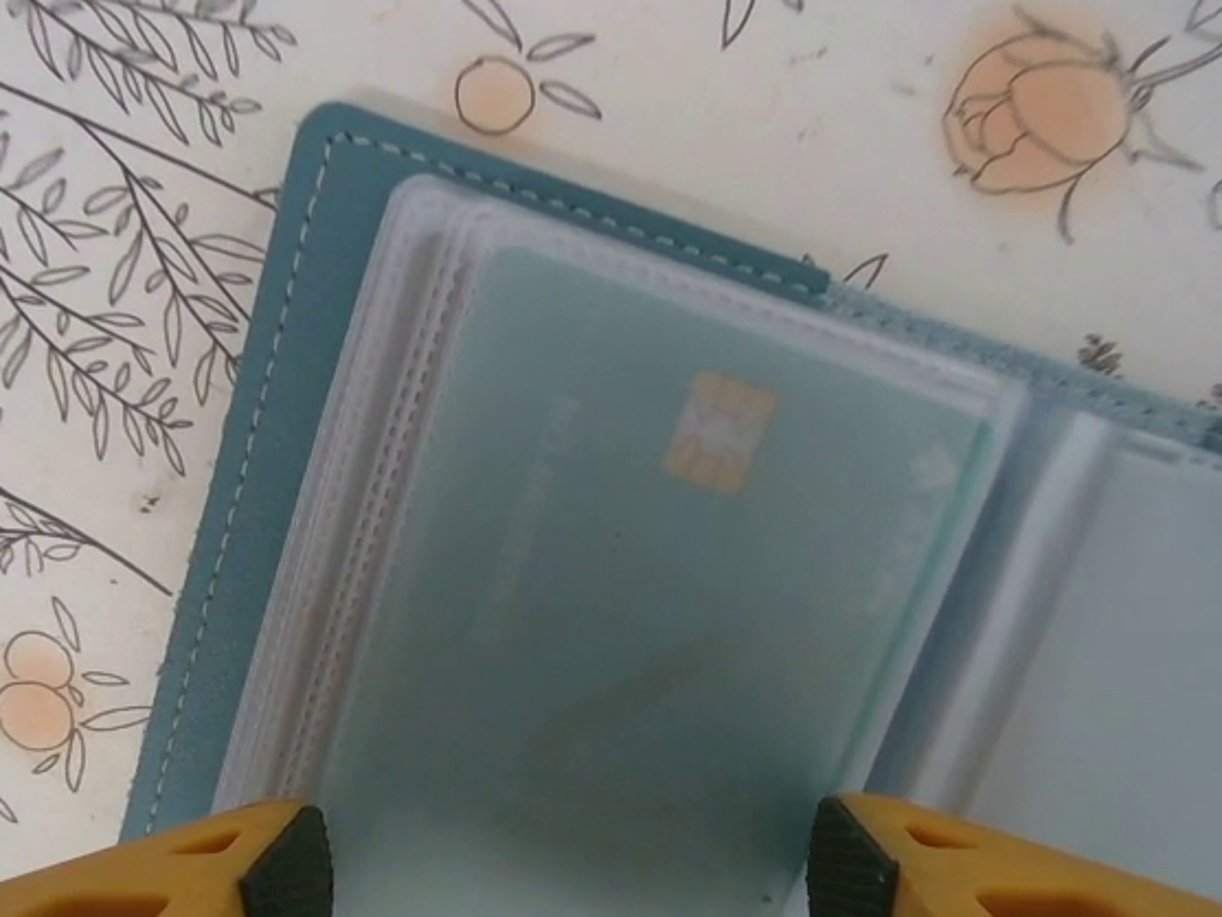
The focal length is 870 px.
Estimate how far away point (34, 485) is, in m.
0.10
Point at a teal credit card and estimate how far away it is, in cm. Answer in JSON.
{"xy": [679, 521], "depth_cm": 8.9}
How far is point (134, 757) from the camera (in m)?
0.11
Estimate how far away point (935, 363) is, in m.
0.09
